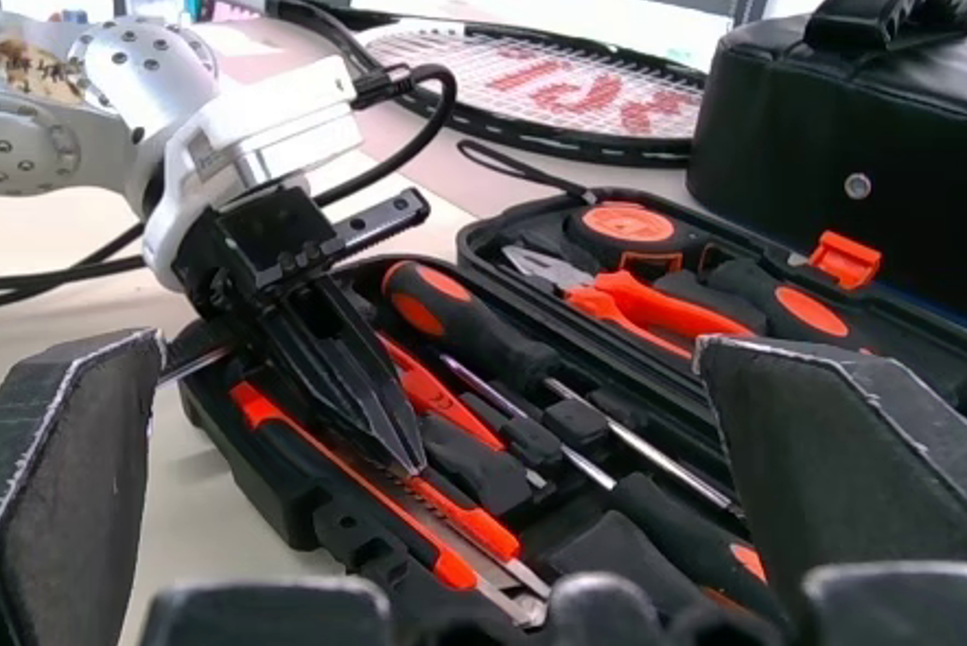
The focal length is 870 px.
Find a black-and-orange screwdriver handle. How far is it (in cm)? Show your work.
Position in the image: (432, 303)
Opposite edges: (453, 353), (482, 304)
Size in pixels = √((482 − 453)² + (353 − 304)²) = 57 px
True size ≈ 2.3 cm
Depth = focal length × true size ÷ size in pixels = 870 × 2.3 ÷ 57 = 35.1 cm
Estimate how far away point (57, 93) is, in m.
0.299
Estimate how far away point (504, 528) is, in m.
0.268
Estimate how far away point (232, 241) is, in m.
0.271
